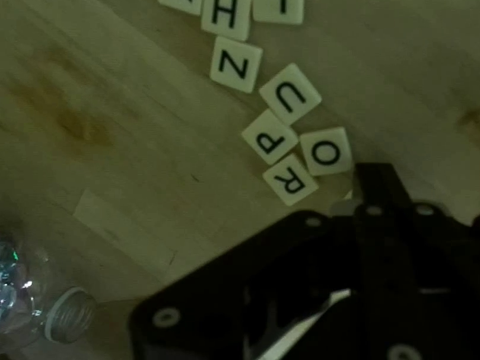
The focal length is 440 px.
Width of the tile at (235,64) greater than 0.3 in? Yes
